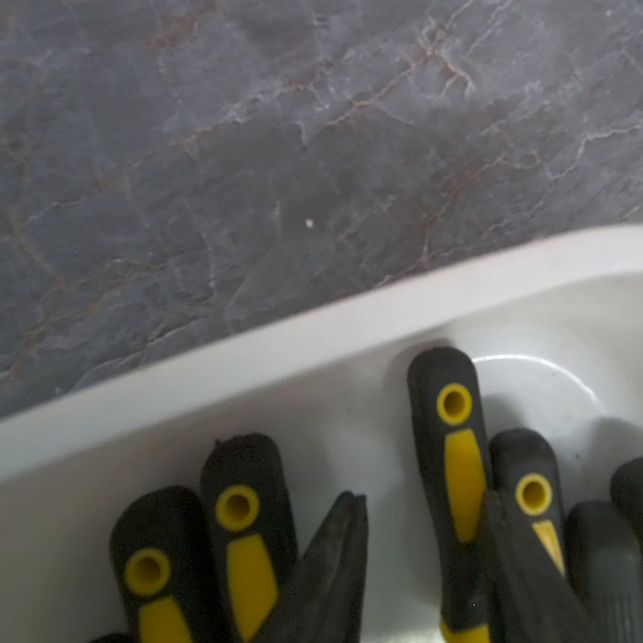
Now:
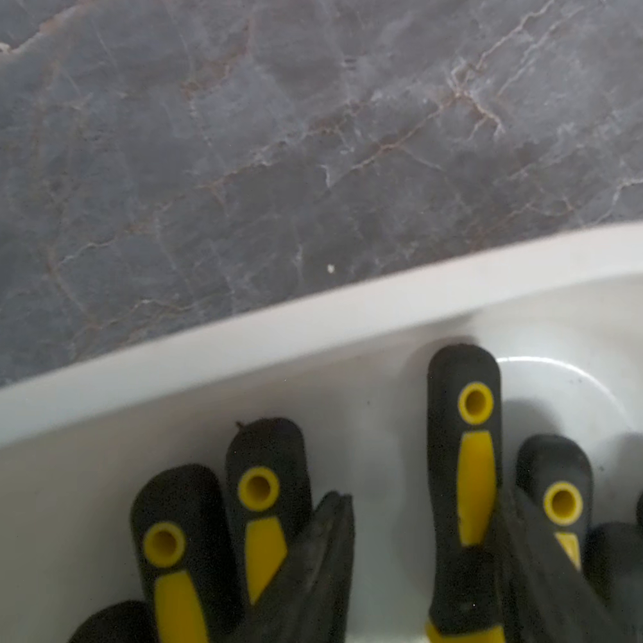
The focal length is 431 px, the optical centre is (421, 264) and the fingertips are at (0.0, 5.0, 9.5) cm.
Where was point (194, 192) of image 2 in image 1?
[166, 149]
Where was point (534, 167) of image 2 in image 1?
[504, 122]
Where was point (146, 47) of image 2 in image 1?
[109, 2]
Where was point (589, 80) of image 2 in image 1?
[552, 41]
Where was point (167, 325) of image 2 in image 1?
[141, 285]
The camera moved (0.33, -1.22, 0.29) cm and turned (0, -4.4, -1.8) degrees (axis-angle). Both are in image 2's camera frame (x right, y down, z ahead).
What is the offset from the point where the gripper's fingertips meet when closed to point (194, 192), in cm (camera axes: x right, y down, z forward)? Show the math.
Match in image 1: (166, 149)
Lens distortion: small
Without the rotation = (166, 149) rotated by (0, 4.4, 1.8) degrees = (212, 147)
Shift in y = 147 - 192 = -45 px
Pixels from centre = 147 - 264 = -117 px
Depth = (focal length * move down - pixels from centre * move ahead) / shift = (431 * (-1.22) - (-117) * 0.29) / (-45) = (-525.82 - (-33.93)) / (-45) = -491.89 / (-45) = 10.9 cm
Right of the camera = (x - centre x) * depth / focal length = (194 - 421) * 10.9 / 431 = -5.7 cm
Down from the camera = (y - centre y) * depth / focal length = (192 - 264) * 10.9 / 431 = -1.8 cm
From the fingertips = (right, down, depth) - fingertips = (-5.7, -1.8, 10.9) - (0.0, 5.0, 9.5) = (-5.7, -6.8, 1.4) cm
Between the fingers? no
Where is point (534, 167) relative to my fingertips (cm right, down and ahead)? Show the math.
Match in image 1: (504, 122)
Lens distortion: small
Without the rotation = (504, 122) rotated by (0, 4.4, 1.8) degrees = (543, 123)
Shift in y = 123 - 167 = -44 px
Pixels from centre = 123 - 264 = -141 px
Depth = (focal length * move down - pixels from centre * move ahead) / shift = (431 * (-1.22) - (-141) * 0.29) / (-44) = (-525.82 - (-40.89)) / (-44) = -484.93 / (-44) = 11.0 cm
Right of the camera ~ 2.9 cm
Down from the camera ~ -2.3 cm
From the fingertips = (right, down, depth) - fingertips = (2.9, -2.3, 11.0) - (0.0, 5.0, 9.5) = (2.9, -7.3, 1.5) cm
Between the fingers? no
